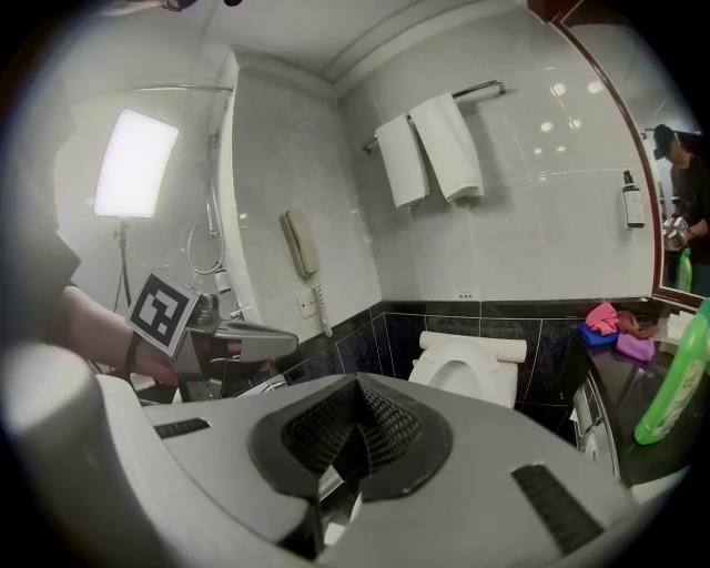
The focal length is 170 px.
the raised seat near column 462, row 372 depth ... 44 centimetres
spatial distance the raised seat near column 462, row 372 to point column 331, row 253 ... 62 centimetres
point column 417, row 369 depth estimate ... 52 centimetres
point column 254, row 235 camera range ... 45 centimetres
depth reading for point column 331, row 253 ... 64 centimetres
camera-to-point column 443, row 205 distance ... 55 centimetres
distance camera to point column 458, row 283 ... 59 centimetres
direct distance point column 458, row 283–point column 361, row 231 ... 48 centimetres
